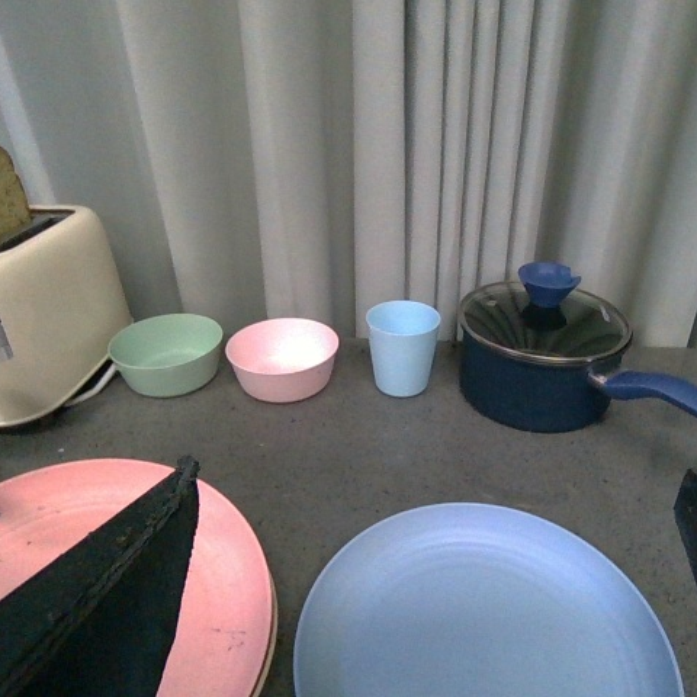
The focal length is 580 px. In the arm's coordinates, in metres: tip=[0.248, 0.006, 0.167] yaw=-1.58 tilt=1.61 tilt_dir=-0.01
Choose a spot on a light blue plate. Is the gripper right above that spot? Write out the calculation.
Light blue plate: pixel (485, 610)
Going straight down, the gripper lands: below the picture
Error right in the picture ≈ 0.052 m
Error up in the picture ≈ 0.183 m
Picture right, in the arm's axes = (cos(yaw), sin(yaw)) = (cos(-1.58), sin(-1.58)) = (-0.009, -1.000)
Picture up, in the arm's axes = (-sin(yaw), cos(yaw)) = (1.000, -0.009)
Move = error right * picture right + error up * picture up = 0.052 * (-0.009, -1.000) + 0.183 * (1.000, -0.009) = (0.183, -0.054) m
New position = tip + move = (0.248, 0.006) + (0.183, -0.054) = (0.431, -0.048) m
Distance to move = sqrt(0.183^2 + (-0.054)^2) = 0.191 m
Lined up (within 0.02 m)? 0.191 >= 0.02, so no
